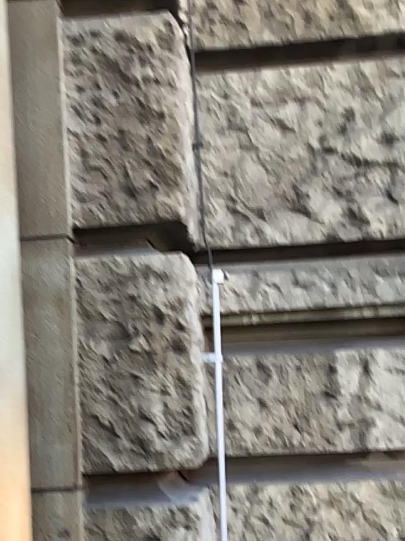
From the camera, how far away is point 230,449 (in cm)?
235

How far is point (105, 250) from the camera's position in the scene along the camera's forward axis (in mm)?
2016

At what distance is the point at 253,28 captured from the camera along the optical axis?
248 centimetres

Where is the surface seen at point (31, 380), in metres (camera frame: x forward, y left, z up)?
(1.95, 0.34, -0.22)

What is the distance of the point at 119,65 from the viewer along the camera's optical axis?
206 centimetres

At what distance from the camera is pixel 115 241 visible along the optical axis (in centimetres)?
202

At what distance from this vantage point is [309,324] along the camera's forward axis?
2.44 metres

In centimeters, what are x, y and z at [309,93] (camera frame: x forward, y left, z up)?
(245, -26, 44)

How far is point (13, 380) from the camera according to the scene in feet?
4.82

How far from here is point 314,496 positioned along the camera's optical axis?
231 cm

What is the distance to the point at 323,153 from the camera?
2432mm

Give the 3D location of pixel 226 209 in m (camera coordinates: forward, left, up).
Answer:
(2.44, -0.06, 0.15)
